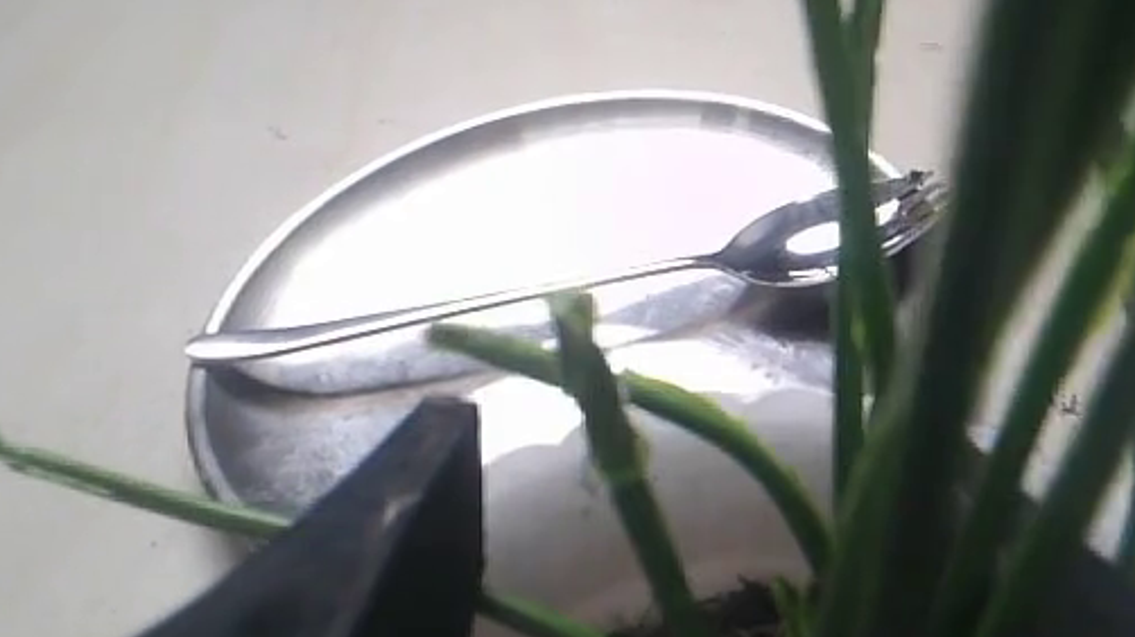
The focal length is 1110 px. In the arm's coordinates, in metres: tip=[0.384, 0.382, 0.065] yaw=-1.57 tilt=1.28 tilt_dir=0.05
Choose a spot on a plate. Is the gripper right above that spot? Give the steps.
Plate: pixel (546, 190)
Going straight down, the gripper lands: below the picture
Offset right in the picture ≈ -0.067 m
Offset up in the picture ≈ 0.232 m
Picture right, in the arm's axes = (cos(yaw), sin(yaw)) = (cos(-1.57), sin(-1.57)) = (0.001, -1.000)
Picture up, in the arm's axes = (-sin(yaw), cos(yaw)) = (1.000, 0.001)
Move = offset right × picture right + offset up × picture up = -0.067 × (0.001, -1.000) + 0.232 × (1.000, 0.001) = (0.232, 0.067) m
New position = tip + move = (0.384, 0.382) + (0.232, 0.067) = (0.616, 0.449) m
Distance to move = √(0.232² + 0.067²) = 0.241 m
Lined up (within 0.02 m)? 0.241 ≥ 0.02, so no
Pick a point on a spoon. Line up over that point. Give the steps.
Spoon: pixel (787, 247)
Going straight down, the gripper lands: below the picture
Offset right in the picture ≈ 0.014 m
Offset up in the picture ≈ 0.178 m
Picture right, in the arm's axes = (cos(yaw), sin(yaw)) = (cos(-1.57), sin(-1.57)) = (0.001, -1.000)
Picture up, in the arm's axes = (-sin(yaw), cos(yaw)) = (1.000, 0.001)
Move = offset right × picture right + offset up × picture up = 0.014 × (0.001, -1.000) + 0.178 × (1.000, 0.001) = (0.178, -0.014) m
New position = tip + move = (0.384, 0.382) + (0.178, -0.014) = (0.562, 0.368) m
Distance to move = √(0.178² + (-0.014)²) = 0.179 m
Lined up already (within 0.02 m)? 0.179 ≥ 0.02, so no
